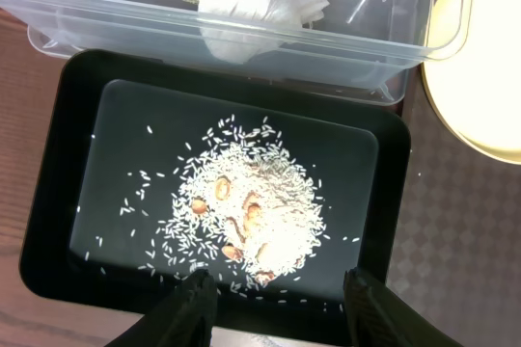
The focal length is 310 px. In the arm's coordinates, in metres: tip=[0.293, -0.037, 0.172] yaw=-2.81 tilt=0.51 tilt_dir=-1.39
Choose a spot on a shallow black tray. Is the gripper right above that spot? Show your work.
Shallow black tray: pixel (63, 278)
Spot straight below the gripper: (257, 223)
Offset right in the picture ≈ -0.157 m
Offset up in the picture ≈ -0.044 m
Picture right, in the arm's axes = (cos(yaw), sin(yaw)) = (cos(-2.81), sin(-2.81)) = (-0.946, -0.326)
Picture up, in the arm's axes = (-sin(yaw), cos(yaw)) = (0.326, -0.946)
Move = offset right * picture right + offset up * picture up = -0.157 * (-0.946, -0.326) + (-0.044) * (0.326, -0.946) = (0.134, 0.093) m
Goal = tip + move = (0.293, -0.037) + (0.134, 0.093) = (0.427, 0.056) m
Length of the move = sqrt(0.134^2 + 0.093^2) = 0.163 m
Lined up (within 0.02 m)? 0.163 >= 0.02, so no
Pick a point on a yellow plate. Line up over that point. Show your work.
Yellow plate: pixel (504, 90)
Spot straight below the gripper: (257, 223)
Offset right in the picture ≈ 0.225 m
Offset up in the picture ≈ 0.123 m
Picture right, in the arm's axes = (cos(yaw), sin(yaw)) = (cos(-2.81), sin(-2.81)) = (-0.946, -0.326)
Picture up, in the arm's axes = (-sin(yaw), cos(yaw)) = (0.326, -0.946)
Move = offset right * picture right + offset up * picture up = 0.225 * (-0.946, -0.326) + 0.123 * (0.326, -0.946) = (-0.173, -0.190) m
Goal = tip + move = (0.293, -0.037) + (-0.173, -0.190) = (0.120, -0.227) m
Length of the move = sqrt((-0.173)^2 + (-0.190)^2) = 0.257 m
Lined up before moving (within 0.02 m)? 0.257 >= 0.02, so no
